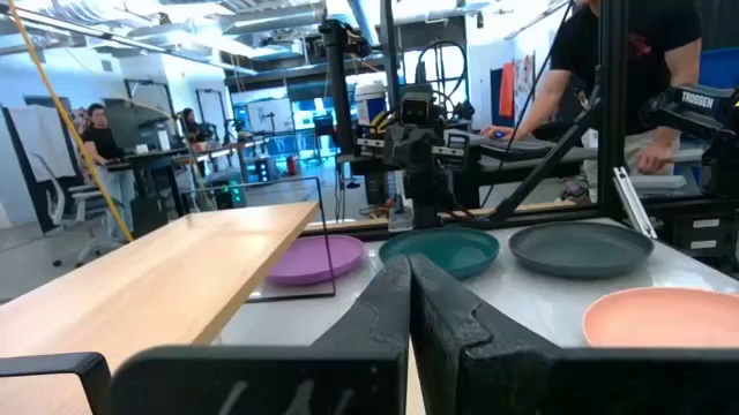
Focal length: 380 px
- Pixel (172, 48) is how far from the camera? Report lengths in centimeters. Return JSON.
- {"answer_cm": 481}
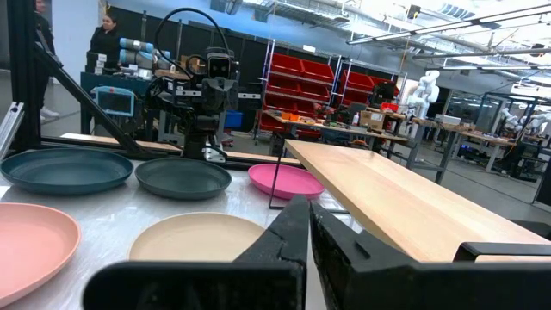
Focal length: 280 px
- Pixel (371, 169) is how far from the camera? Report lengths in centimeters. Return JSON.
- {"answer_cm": 43}
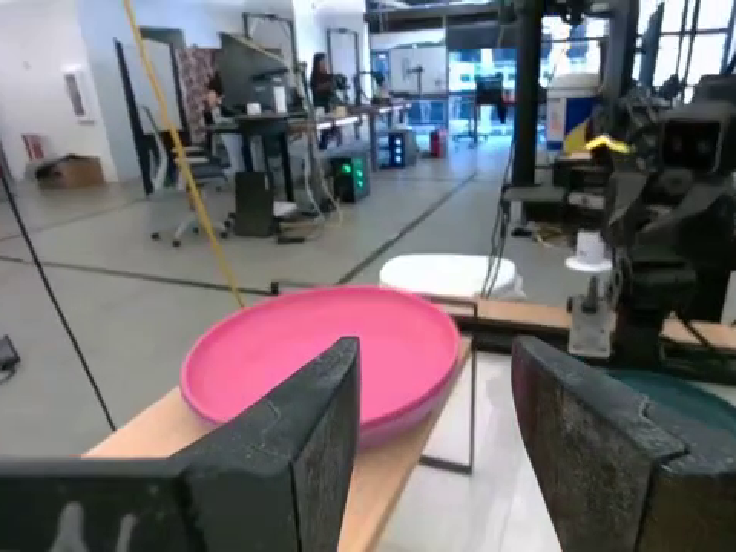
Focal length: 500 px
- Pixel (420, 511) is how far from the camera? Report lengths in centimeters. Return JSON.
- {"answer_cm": 44}
